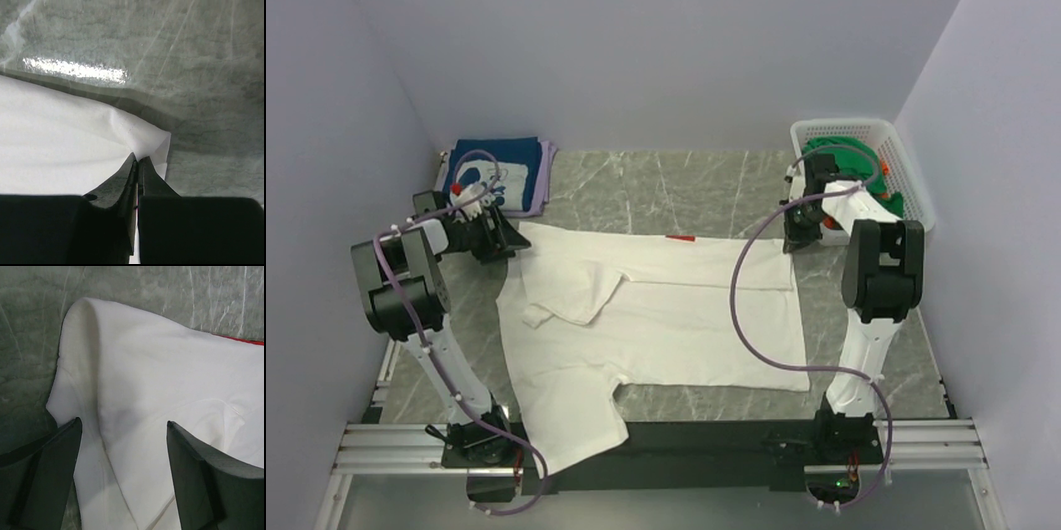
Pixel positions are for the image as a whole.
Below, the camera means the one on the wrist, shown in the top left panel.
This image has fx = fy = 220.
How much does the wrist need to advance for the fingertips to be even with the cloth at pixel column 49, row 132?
Roughly 0.026 meters.
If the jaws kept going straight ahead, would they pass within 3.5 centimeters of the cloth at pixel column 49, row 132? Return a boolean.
False
